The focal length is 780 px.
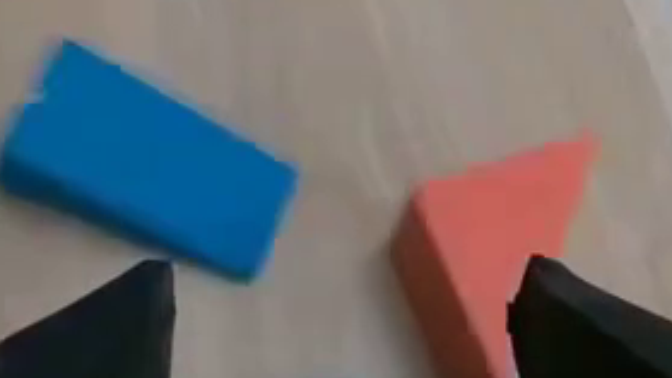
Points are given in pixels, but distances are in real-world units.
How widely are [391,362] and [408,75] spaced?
6.9 centimetres

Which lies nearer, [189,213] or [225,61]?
[189,213]

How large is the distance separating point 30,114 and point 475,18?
11.2 centimetres

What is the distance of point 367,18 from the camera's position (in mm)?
196

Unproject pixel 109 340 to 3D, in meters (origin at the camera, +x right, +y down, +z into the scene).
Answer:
(-0.023, 0.015, 0.077)

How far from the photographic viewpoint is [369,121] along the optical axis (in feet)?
0.602

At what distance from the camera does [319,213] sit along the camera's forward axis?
0.172 metres

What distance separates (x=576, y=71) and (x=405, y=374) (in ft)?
0.292

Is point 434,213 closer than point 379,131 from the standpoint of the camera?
Yes

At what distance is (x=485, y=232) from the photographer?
0.151 meters

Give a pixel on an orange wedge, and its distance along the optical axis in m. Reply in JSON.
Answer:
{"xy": [490, 270], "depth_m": 0.148}

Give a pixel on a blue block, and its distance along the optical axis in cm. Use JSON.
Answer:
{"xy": [145, 162], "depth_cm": 15.1}

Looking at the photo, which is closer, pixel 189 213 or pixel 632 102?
pixel 189 213

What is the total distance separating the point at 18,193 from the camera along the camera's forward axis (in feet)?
0.528

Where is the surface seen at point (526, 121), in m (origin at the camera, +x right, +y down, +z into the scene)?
(0.045, -0.016, 0.189)

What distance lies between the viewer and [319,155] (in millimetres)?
178

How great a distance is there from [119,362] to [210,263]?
80mm

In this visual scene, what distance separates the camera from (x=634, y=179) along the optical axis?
0.187 meters

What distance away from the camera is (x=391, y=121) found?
0.184 meters
